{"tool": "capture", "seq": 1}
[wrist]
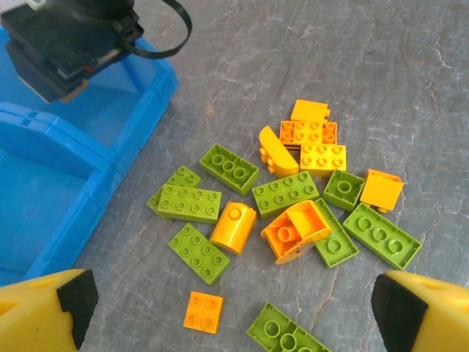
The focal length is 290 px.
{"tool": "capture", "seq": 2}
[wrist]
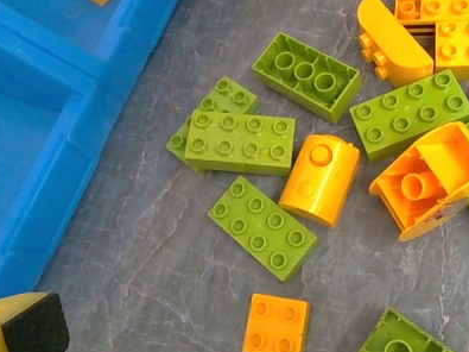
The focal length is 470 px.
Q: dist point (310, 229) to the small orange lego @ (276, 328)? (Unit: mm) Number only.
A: 59
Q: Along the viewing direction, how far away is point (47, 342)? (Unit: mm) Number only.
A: 94
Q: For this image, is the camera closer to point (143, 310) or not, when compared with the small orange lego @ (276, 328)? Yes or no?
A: No
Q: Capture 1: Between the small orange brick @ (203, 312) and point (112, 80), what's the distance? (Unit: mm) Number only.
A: 355
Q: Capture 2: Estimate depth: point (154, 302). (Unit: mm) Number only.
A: 296
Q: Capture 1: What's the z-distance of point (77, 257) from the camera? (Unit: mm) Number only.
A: 303
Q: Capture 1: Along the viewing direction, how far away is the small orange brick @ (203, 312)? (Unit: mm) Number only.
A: 268
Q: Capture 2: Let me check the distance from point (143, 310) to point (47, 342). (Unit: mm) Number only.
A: 210
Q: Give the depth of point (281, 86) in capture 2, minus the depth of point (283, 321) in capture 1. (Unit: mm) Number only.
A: 47
